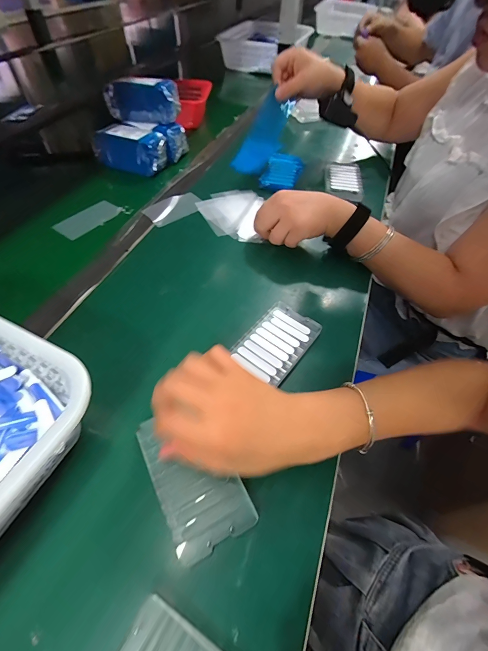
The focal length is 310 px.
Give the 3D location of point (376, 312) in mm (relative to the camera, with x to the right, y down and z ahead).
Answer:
(273, -27, 633)

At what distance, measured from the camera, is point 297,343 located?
358mm

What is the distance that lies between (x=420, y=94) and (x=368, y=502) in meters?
1.042

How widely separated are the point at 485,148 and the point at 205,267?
0.400 meters

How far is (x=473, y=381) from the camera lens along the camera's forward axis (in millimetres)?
294

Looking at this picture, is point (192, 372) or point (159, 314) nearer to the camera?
point (192, 372)

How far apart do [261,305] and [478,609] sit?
38.7 centimetres

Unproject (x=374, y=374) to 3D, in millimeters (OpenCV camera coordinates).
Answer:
(290, 108, 681)

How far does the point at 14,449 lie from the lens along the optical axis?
0.252m

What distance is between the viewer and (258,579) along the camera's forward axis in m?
0.240

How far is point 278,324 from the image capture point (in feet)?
1.233

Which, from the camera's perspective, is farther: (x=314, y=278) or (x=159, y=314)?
(x=314, y=278)

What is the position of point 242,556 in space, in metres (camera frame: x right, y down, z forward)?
(-0.001, 0.188, 0.249)

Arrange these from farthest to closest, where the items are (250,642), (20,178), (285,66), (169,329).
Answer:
(20,178) → (285,66) → (169,329) → (250,642)

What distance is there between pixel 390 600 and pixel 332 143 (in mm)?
855

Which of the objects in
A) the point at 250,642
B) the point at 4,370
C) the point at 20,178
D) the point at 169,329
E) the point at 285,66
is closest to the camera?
the point at 250,642

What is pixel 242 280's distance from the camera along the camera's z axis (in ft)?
1.395

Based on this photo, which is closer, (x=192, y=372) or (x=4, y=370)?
(x=192, y=372)

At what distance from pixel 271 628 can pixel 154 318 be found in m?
0.314

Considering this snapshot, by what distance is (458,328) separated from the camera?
1.701 feet

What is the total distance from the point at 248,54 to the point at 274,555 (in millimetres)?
1253

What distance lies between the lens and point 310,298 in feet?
1.362

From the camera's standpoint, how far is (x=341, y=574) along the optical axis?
0.358 metres
